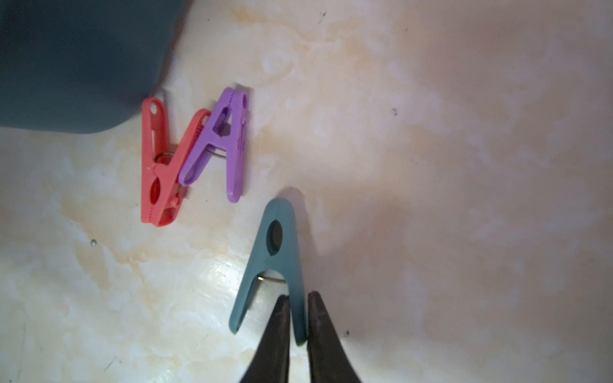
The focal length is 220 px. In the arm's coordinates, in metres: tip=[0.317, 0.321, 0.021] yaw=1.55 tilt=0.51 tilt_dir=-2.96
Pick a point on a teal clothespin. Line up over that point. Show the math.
Teal clothespin: pixel (278, 252)
Spot straight below the gripper: (302, 310)
Offset right in the image ≈ -0.011 m
Offset up in the image ≈ 0.024 m
Image right, in the arm's axes = (cos(yaw), sin(yaw)) = (cos(1.55), sin(1.55)) = (0.021, 1.000)
Image up, in the arm's axes = (-sin(yaw), cos(yaw)) = (-1.000, 0.021)
Move = offset right × image right + offset up × image up = -0.011 × (0.021, 1.000) + 0.024 × (-1.000, 0.021) = (-0.024, -0.010) m
Goal = tip + move = (0.317, 0.321) + (-0.024, -0.010) = (0.293, 0.311) m
Length of the move = √((-0.024)² + (-0.010)²) = 0.026 m
Lined up to begin with (within 0.02 m)? 0.026 ≥ 0.02, so no
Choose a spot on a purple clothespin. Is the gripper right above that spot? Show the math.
Purple clothespin: pixel (228, 139)
Spot straight below the gripper: (302, 310)
Offset right in the image ≈ -0.034 m
Offset up in the image ≈ 0.071 m
Image right, in the arm's axes = (cos(yaw), sin(yaw)) = (cos(1.55), sin(1.55)) = (0.021, 1.000)
Image up, in the arm's axes = (-sin(yaw), cos(yaw)) = (-1.000, 0.021)
Move = offset right × image right + offset up × image up = -0.034 × (0.021, 1.000) + 0.071 × (-1.000, 0.021) = (-0.072, -0.033) m
Goal = tip + move = (0.317, 0.321) + (-0.072, -0.033) = (0.245, 0.288) m
Length of the move = √((-0.072)² + (-0.033)²) = 0.079 m
Lined up (within 0.02 m)? 0.079 ≥ 0.02, so no
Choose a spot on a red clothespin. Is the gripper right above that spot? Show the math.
Red clothespin: pixel (159, 166)
Spot straight below the gripper: (302, 310)
Offset right in the image ≈ -0.067 m
Offset up in the image ≈ 0.059 m
Image right, in the arm's axes = (cos(yaw), sin(yaw)) = (cos(1.55), sin(1.55)) = (0.021, 1.000)
Image up, in the arm's axes = (-sin(yaw), cos(yaw)) = (-1.000, 0.021)
Move = offset right × image right + offset up × image up = -0.067 × (0.021, 1.000) + 0.059 × (-1.000, 0.021) = (-0.060, -0.066) m
Goal = tip + move = (0.317, 0.321) + (-0.060, -0.066) = (0.257, 0.255) m
Length of the move = √((-0.060)² + (-0.066)²) = 0.089 m
Lined up (within 0.02 m)? 0.089 ≥ 0.02, so no
